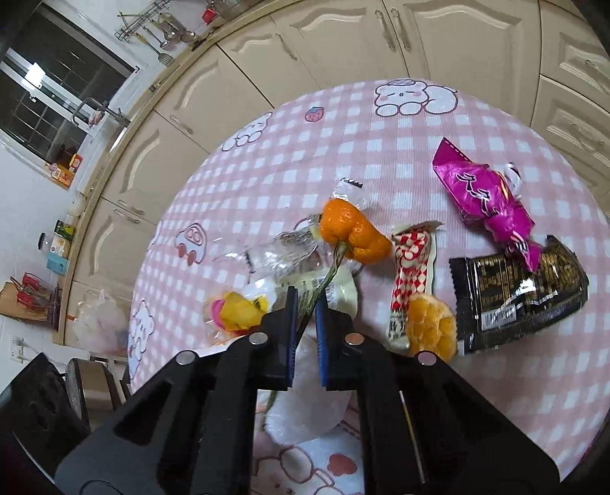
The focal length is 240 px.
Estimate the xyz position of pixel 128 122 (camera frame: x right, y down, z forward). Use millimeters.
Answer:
(-1019, -641, 942)

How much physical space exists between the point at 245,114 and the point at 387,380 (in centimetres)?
125.7

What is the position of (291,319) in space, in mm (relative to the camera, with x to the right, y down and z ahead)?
(-6, 36, 94)

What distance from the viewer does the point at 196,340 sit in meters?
0.19

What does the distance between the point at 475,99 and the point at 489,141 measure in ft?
0.18

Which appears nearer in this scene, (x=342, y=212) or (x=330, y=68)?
(x=342, y=212)

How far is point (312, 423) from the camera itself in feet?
0.31

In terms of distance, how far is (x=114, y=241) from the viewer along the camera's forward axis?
0.80 metres

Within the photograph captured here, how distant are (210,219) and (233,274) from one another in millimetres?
79

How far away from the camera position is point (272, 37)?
0.64 m

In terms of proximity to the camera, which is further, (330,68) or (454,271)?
(330,68)

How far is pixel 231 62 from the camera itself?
34.59 inches

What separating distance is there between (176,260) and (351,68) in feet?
2.58

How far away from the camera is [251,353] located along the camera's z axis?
7.0 cm

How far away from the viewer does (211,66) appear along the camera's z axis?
82.3cm

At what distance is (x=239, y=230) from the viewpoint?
8.30 inches

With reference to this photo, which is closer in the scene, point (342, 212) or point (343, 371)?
point (343, 371)

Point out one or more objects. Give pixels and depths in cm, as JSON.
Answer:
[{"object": "magenta wrapper", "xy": [487, 198], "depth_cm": 9.0}]
